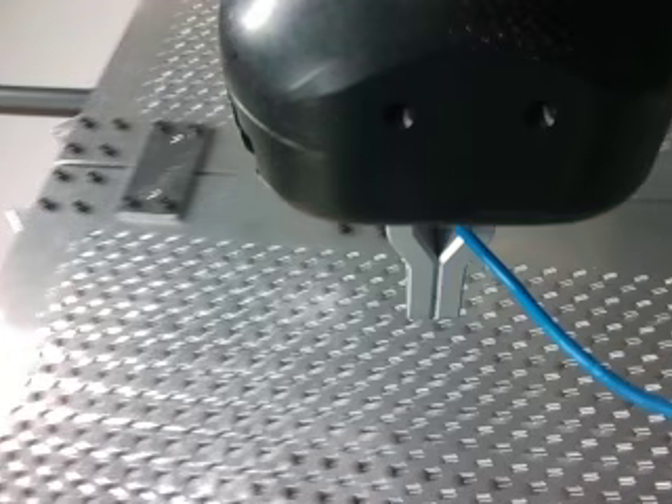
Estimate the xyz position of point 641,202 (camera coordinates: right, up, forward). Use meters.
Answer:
(0.225, 0.037, 0.456)

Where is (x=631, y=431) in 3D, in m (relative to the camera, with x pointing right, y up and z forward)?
(0.175, -0.107, 0.365)

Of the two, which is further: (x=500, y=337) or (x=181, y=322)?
(x=181, y=322)

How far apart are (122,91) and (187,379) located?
301 mm

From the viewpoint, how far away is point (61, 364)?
44.8 cm

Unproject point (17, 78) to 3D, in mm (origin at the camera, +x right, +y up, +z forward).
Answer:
(-312, 171, 665)

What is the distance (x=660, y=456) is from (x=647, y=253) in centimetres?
14.4

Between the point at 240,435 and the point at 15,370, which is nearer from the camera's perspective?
the point at 240,435

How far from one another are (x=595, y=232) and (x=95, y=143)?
41.4cm

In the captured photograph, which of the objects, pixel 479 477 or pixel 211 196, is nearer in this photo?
pixel 479 477

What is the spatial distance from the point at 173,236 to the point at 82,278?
71mm

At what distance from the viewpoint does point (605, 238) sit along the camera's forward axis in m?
0.44

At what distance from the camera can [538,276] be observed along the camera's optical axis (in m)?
0.43

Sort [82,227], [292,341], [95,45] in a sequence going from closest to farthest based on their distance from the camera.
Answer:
[292,341]
[82,227]
[95,45]

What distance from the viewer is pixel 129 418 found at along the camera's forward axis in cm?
41.7

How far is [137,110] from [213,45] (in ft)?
0.33

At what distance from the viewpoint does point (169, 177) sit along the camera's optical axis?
528 mm

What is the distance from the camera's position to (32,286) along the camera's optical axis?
489 millimetres

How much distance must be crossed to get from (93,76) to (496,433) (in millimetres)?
527

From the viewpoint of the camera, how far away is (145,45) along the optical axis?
634 millimetres

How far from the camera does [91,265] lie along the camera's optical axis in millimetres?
493

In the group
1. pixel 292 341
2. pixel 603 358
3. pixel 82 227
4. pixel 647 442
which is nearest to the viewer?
pixel 647 442

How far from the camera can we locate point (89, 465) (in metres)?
0.40
